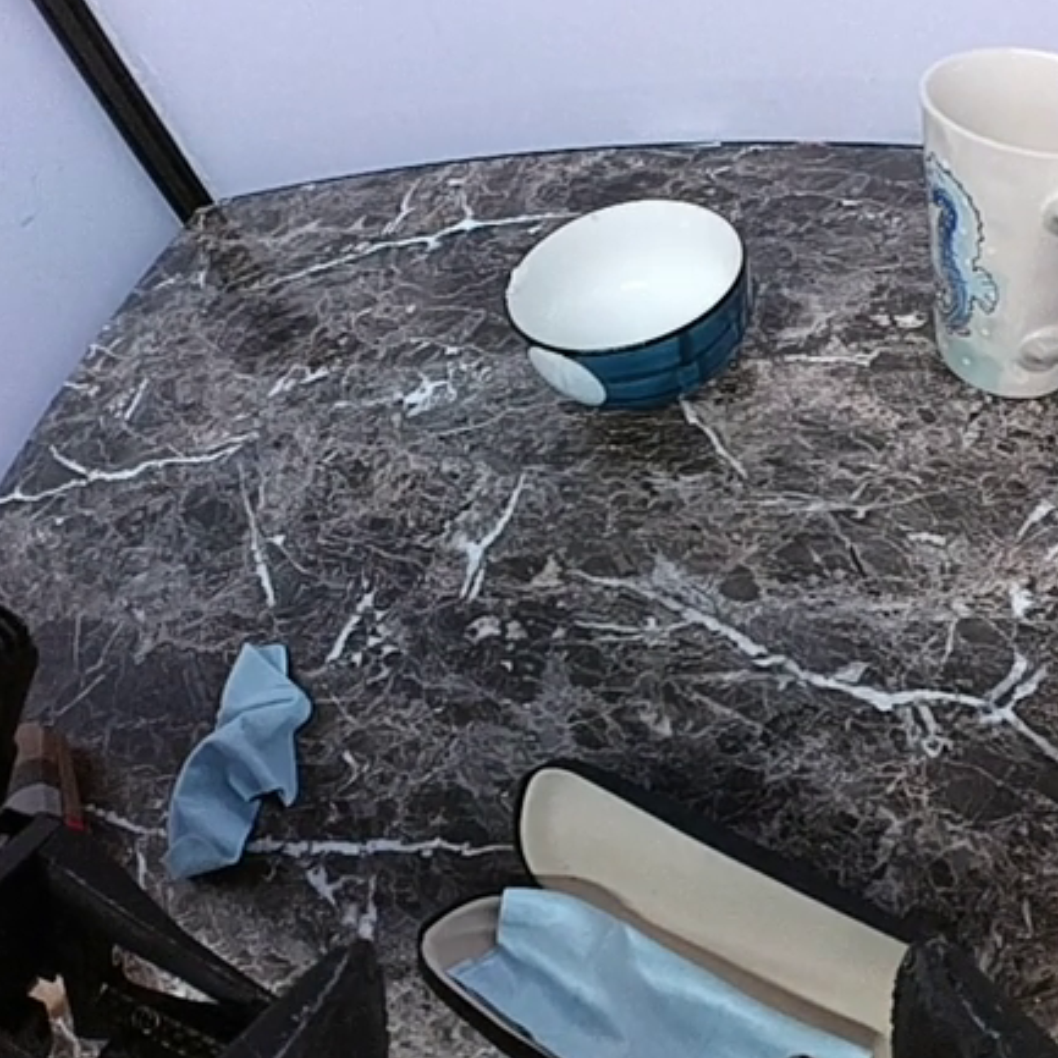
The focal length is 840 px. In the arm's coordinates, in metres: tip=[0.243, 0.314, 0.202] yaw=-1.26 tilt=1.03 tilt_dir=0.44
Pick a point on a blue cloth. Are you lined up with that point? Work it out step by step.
Blue cloth: pixel (641, 1020)
Going straight down, the gripper lands at: (759, 1024)
Offset right in the picture: about -0.037 m
Offset up in the picture: about 0.003 m
Picture right, in the arm's axes = (cos(yaw), sin(yaw)) = (cos(-1.26), sin(-1.26)) = (0.306, -0.952)
Picture up, in the arm's axes = (-sin(yaw), cos(yaw)) = (0.952, 0.306)
Move = offset right * picture right + offset up * picture up = -0.037 * (0.306, -0.952) + 0.003 * (0.952, 0.306) = (-0.008, 0.036) m
Target = tip + move = (0.243, 0.314) + (-0.008, 0.036) = (0.235, 0.350) m
Distance to move = sqrt((-0.008)^2 + 0.036^2) = 0.037 m
Lined up (within 0.02 m)? 0.037 >= 0.02, so no
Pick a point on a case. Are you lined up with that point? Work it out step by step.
Case: pixel (797, 944)
Going straight down, the gripper lands at: (759, 1024)
Offset right in the picture: about 0.013 m
Offset up in the picture: about 0.025 m
Picture right, in the arm's axes = (cos(yaw), sin(yaw)) = (cos(-1.26), sin(-1.26)) = (0.306, -0.952)
Picture up, in the arm's axes = (-sin(yaw), cos(yaw)) = (0.952, 0.306)
Move = offset right * picture right + offset up * picture up = 0.013 * (0.306, -0.952) + 0.025 * (0.952, 0.306) = (0.028, -0.005) m
Target = tip + move = (0.243, 0.314) + (0.028, -0.005) = (0.271, 0.309) m
Distance to move = sqrt(0.028^2 + (-0.005)^2) = 0.028 m
Lined up (within 0.02 m)? 0.028 >= 0.02, so no
